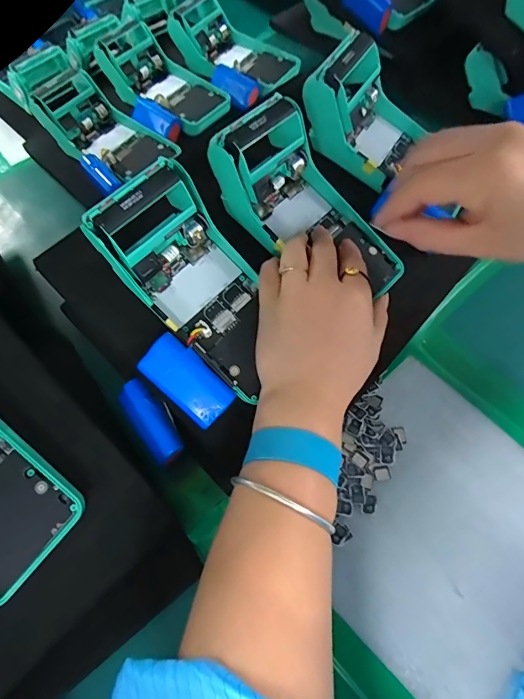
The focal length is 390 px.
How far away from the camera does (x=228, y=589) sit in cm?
18.2

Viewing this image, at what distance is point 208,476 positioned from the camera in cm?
30.1

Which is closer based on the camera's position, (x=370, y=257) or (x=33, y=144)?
(x=370, y=257)

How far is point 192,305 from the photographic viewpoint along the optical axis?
0.953ft

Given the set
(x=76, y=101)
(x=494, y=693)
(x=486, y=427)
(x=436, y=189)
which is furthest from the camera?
(x=76, y=101)

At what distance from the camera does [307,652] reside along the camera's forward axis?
0.17 meters

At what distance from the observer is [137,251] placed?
25.2 centimetres

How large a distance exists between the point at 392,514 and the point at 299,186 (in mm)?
279

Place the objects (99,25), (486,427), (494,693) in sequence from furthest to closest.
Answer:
(99,25)
(486,427)
(494,693)

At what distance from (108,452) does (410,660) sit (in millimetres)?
249

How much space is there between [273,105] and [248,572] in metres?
0.30

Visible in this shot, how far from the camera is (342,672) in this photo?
26.0cm

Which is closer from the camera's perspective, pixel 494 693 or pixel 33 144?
pixel 494 693

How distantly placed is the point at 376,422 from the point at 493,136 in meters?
0.22

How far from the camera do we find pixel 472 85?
0.46m

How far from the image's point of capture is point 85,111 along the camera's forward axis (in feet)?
1.50

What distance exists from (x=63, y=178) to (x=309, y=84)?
1.043 feet

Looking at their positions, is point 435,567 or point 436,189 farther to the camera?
point 435,567

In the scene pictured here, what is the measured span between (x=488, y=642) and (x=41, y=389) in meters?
0.35

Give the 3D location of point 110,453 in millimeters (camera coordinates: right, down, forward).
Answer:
(-106, 73, 269)

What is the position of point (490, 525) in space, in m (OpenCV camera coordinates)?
(0.173, 0.133, 0.294)

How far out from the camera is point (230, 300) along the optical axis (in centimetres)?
29.6

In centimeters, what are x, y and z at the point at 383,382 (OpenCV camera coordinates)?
(10.9, 3.0, 34.5)
